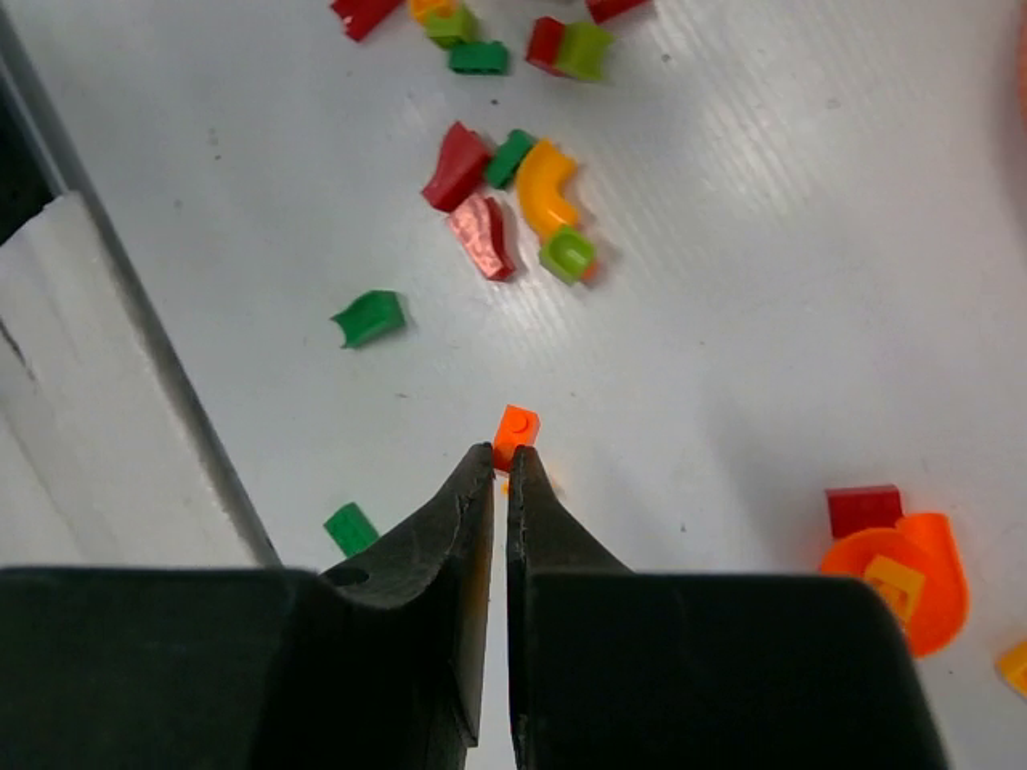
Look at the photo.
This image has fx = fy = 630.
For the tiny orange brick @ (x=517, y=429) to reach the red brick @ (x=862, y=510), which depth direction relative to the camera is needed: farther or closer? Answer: farther
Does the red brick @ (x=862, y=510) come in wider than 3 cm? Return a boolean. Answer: false
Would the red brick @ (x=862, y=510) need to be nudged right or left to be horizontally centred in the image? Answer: left
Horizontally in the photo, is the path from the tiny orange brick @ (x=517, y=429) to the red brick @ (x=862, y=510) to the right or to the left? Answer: right
